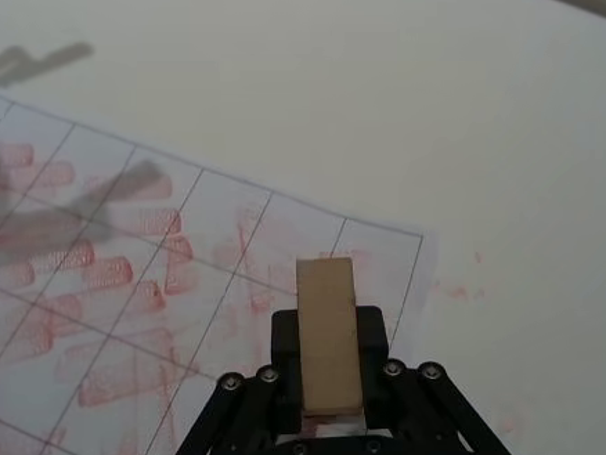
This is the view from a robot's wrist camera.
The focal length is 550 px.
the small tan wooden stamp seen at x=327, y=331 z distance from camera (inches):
6
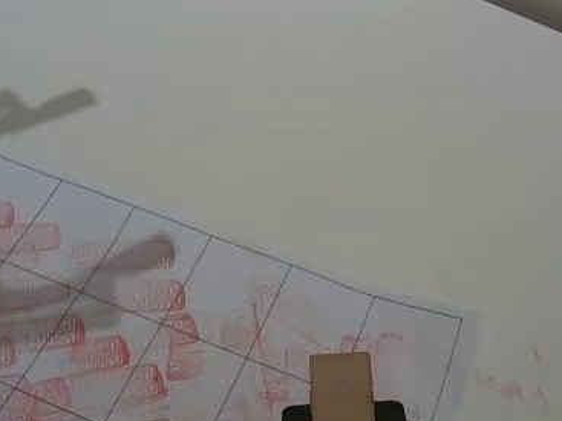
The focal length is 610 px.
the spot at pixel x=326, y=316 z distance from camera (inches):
8
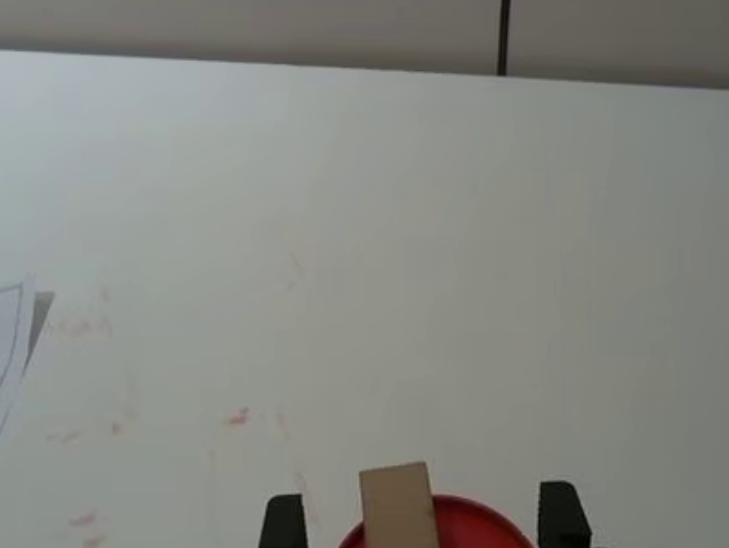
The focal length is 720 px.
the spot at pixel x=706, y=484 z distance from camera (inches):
9
